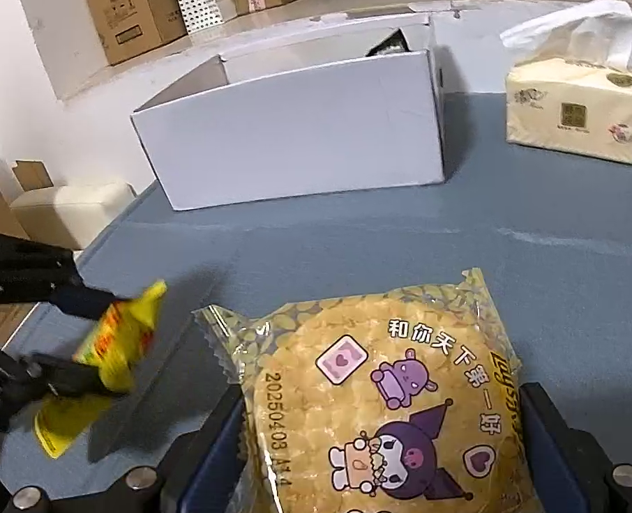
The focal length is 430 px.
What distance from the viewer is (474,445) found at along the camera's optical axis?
0.084m

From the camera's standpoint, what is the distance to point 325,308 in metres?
0.113

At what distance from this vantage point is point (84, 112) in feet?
2.791

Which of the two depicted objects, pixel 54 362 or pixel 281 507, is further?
pixel 54 362

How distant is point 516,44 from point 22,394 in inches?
17.16

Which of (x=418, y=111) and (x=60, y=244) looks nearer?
(x=418, y=111)

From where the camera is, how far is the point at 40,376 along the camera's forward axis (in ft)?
0.530

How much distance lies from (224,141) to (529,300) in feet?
0.944

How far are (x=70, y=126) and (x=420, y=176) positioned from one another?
36.64 inches

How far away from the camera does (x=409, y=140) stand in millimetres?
336

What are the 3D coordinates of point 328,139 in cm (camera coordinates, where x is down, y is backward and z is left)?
(-9.8, -35.4, -0.9)

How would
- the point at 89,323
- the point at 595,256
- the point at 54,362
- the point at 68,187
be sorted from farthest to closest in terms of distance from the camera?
the point at 68,187 → the point at 89,323 → the point at 595,256 → the point at 54,362

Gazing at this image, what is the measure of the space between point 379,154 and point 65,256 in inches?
9.96

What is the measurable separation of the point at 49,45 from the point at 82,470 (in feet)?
3.288

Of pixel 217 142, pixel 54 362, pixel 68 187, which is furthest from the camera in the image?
pixel 68 187

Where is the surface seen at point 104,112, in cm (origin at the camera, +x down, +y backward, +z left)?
(-31.3, -82.3, 47.0)

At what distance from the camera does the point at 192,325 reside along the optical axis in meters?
0.302

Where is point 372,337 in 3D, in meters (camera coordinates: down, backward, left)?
(0.019, -0.101, -0.013)

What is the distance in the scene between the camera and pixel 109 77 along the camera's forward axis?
794 mm

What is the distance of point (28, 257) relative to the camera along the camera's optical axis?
20.7 cm

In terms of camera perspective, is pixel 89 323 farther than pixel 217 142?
No

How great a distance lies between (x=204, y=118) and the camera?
365 mm

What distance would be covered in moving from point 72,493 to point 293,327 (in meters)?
0.228
